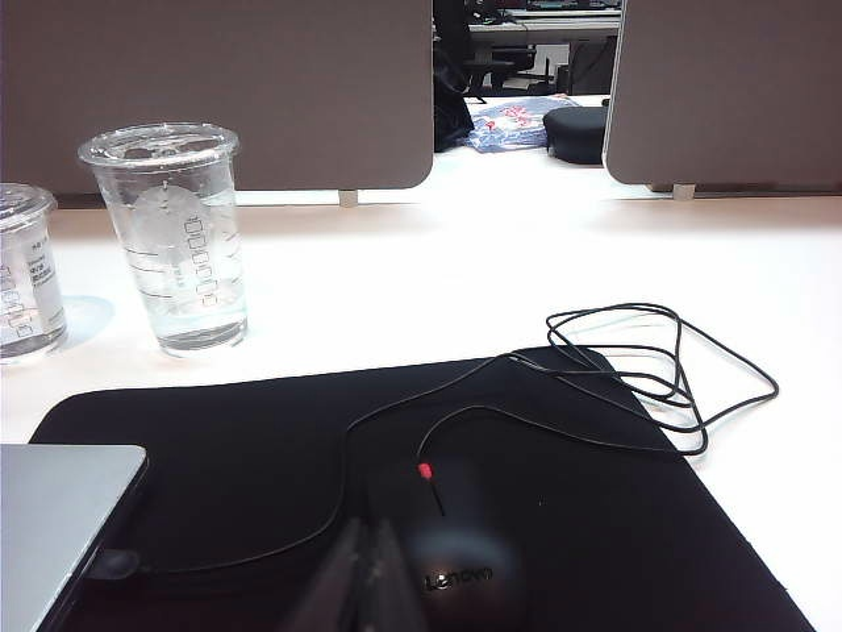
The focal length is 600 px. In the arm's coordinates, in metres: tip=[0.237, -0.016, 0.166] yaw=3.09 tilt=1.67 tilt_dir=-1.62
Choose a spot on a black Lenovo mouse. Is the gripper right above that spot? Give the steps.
Black Lenovo mouse: at (455, 558)
Spot straight below the gripper: below the image
Offset right in the image: about 0.018 m
Offset up in the image: about 0.104 m
Image right, in the arm's axes = (cos(yaw), sin(yaw)) = (cos(3.09), sin(3.09)) = (-0.999, 0.052)
Image up, in the arm's axes = (-sin(yaw), cos(yaw)) = (-0.052, -0.999)
Move = offset right * image right + offset up * image up = 0.018 * (-0.999, 0.052) + 0.104 * (-0.052, -0.999) = (-0.023, -0.103) m
Goal = tip + move = (0.237, -0.016) + (-0.023, -0.103) = (0.214, -0.119) m
Length of the move = sqrt((-0.023)^2 + (-0.103)^2) = 0.106 m
Lined up (within 0.02 m)? 0.106 >= 0.02, so no
